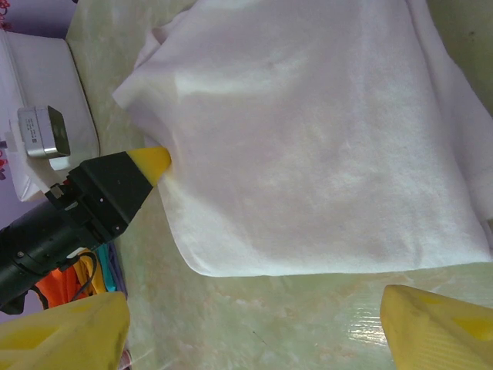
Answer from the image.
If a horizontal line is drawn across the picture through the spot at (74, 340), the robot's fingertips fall above it.
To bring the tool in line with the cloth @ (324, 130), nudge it right.
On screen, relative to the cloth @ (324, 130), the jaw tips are lower.
